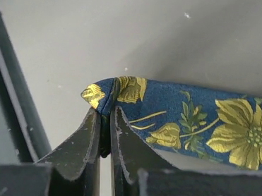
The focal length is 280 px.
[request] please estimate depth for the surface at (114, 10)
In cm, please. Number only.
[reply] 18.6
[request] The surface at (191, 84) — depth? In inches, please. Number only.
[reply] 6.4
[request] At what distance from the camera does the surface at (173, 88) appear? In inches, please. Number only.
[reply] 6.0
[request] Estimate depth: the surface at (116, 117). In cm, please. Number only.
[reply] 12.5
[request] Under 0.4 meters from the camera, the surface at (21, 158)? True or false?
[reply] True.
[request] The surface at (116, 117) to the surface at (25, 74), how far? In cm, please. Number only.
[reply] 14.0
